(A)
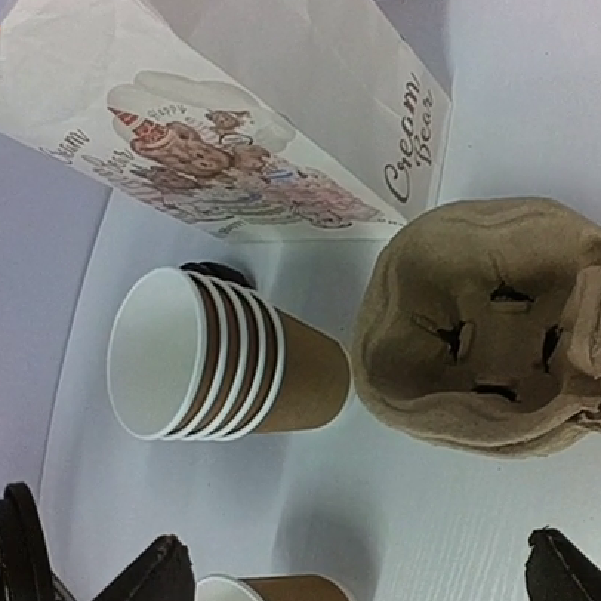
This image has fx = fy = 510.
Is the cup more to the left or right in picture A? left
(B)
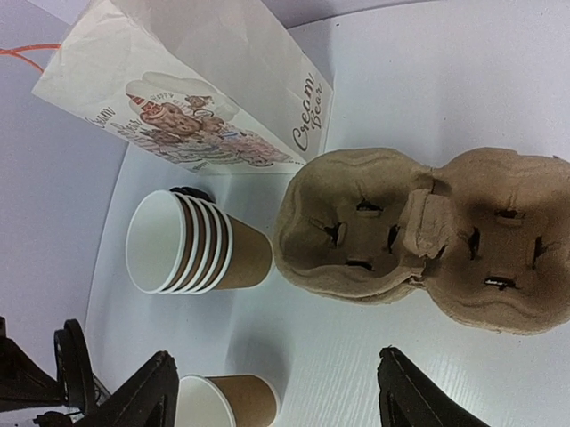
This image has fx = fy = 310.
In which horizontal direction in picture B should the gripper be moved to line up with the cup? left
